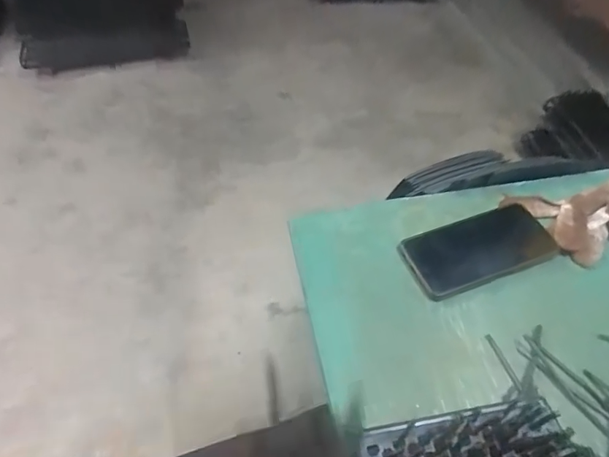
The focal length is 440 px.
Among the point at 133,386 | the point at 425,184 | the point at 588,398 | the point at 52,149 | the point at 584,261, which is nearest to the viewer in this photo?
the point at 588,398

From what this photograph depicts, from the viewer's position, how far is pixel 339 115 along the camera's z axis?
155.1 centimetres

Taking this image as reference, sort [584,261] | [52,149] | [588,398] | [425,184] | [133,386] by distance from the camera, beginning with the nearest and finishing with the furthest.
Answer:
[588,398], [584,261], [425,184], [133,386], [52,149]

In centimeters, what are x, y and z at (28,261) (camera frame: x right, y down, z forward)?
(-81.5, 9.8, 131.6)

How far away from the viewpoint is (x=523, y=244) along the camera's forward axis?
48.6cm

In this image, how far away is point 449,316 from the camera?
1.423 ft

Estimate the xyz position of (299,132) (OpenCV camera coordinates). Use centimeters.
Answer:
(-1.6, -31.4, 145.5)

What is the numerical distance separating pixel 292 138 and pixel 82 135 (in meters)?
0.700

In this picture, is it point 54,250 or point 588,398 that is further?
point 54,250

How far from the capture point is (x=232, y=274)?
118.0 cm

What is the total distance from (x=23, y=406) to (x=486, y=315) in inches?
45.83

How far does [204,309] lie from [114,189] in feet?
1.829

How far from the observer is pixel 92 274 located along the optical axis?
1.277 metres

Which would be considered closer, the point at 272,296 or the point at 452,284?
the point at 452,284

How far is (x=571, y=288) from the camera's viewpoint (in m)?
0.460

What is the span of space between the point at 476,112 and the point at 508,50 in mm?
332

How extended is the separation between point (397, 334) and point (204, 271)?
0.879m

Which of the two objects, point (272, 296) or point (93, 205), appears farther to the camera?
point (93, 205)

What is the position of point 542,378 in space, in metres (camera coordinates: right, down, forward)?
(0.215, 0.135, 0.401)

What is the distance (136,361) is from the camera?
1.129 metres

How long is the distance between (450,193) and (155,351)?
886mm

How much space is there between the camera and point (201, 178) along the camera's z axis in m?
1.402

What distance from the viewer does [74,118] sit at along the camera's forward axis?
1.494m
